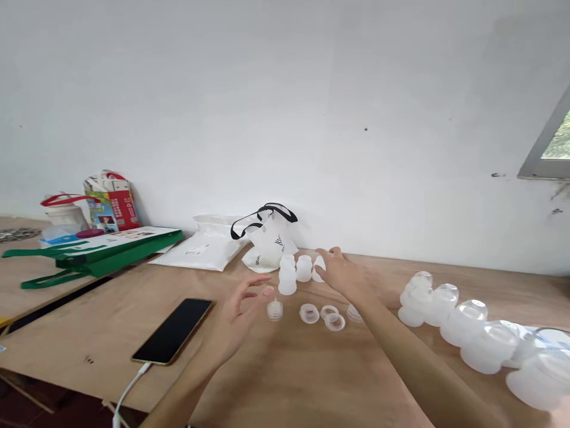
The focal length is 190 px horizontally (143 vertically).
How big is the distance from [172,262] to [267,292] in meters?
0.530

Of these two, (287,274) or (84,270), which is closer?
(287,274)

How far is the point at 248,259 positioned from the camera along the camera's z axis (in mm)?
639

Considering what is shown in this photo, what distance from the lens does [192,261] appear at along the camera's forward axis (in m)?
0.662

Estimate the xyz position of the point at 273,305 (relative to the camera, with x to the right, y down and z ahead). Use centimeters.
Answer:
(-2.7, 28.5, 44.4)

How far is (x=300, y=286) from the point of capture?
0.569 m

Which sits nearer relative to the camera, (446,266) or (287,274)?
(287,274)

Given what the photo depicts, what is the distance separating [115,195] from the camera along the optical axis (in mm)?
813

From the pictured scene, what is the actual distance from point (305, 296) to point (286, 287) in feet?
0.200

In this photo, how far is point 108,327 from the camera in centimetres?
43.2

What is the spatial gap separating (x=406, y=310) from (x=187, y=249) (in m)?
0.733

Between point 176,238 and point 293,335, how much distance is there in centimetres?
72.0

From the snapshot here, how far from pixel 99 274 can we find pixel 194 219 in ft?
1.245

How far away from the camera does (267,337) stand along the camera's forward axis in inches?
15.89

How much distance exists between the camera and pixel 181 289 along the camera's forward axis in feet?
1.863

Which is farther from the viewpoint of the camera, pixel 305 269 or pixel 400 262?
pixel 400 262

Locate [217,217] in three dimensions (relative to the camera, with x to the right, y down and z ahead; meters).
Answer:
(-0.299, 0.023, 0.854)

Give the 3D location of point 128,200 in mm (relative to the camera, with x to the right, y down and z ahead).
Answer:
(-699, -81, 872)

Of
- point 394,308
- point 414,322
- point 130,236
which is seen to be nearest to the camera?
point 414,322

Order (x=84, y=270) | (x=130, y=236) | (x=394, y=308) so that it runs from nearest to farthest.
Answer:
(x=394, y=308)
(x=84, y=270)
(x=130, y=236)

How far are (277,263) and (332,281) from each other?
24.1 centimetres

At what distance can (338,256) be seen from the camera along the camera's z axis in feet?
1.396

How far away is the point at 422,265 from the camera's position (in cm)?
67.8
